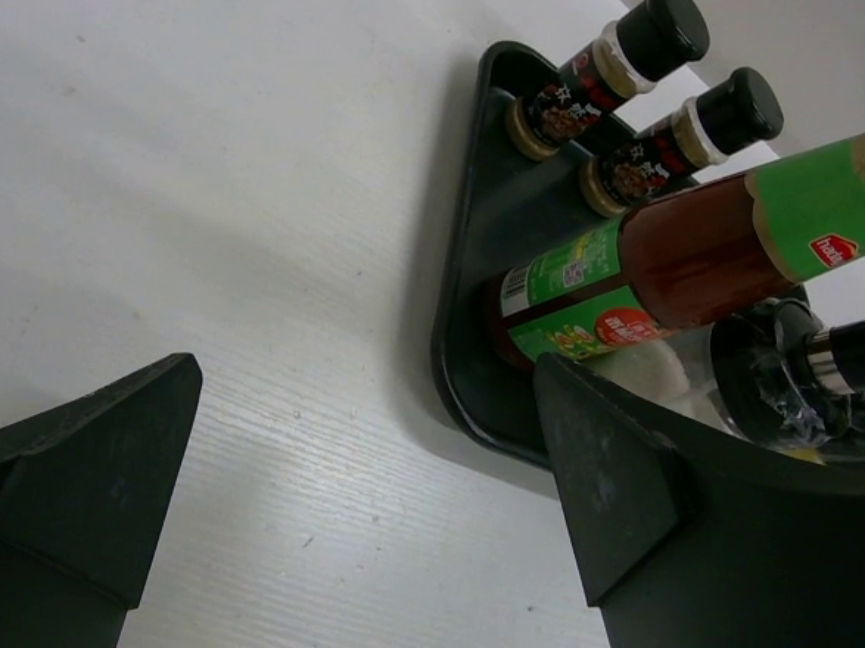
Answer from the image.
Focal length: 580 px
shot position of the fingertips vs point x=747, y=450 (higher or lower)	higher
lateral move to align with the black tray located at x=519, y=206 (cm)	8 to the right
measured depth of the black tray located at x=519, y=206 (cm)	33
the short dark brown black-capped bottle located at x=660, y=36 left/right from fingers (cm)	13 to the right
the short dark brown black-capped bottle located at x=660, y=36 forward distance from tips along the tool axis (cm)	18
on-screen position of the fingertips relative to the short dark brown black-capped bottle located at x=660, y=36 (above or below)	below
